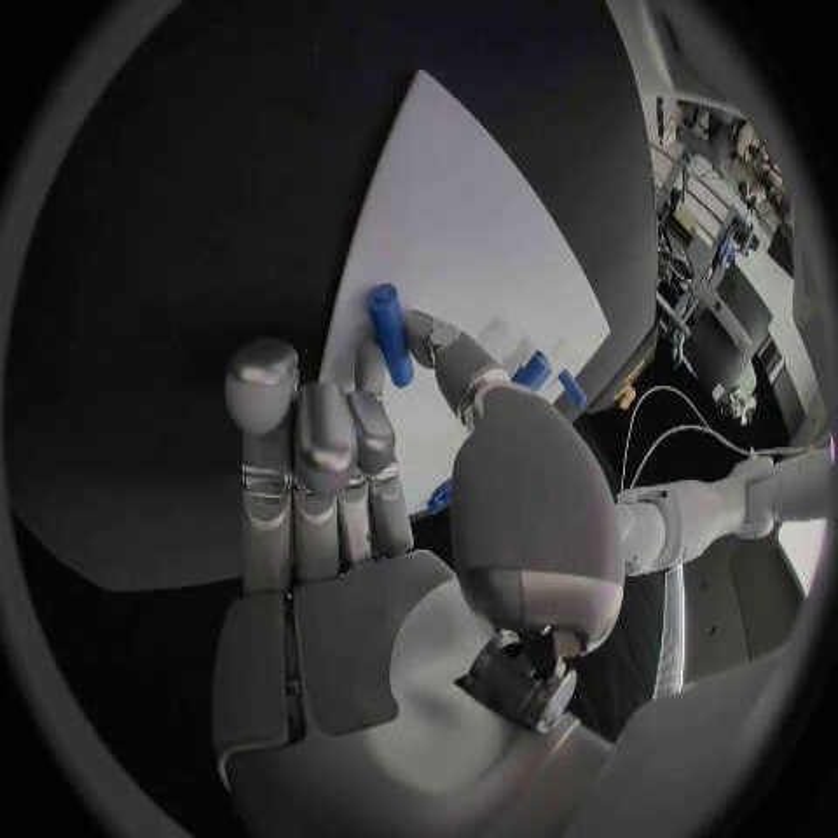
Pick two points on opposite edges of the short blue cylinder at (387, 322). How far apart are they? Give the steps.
Real span ≈ 5.0 cm
Endpoints: (378, 285), (402, 385)
Span in the image = √((402 - 378)² + (385 - 285)²) = 103 px
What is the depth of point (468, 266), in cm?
11.5
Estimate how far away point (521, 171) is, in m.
0.09
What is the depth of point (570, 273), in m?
0.15
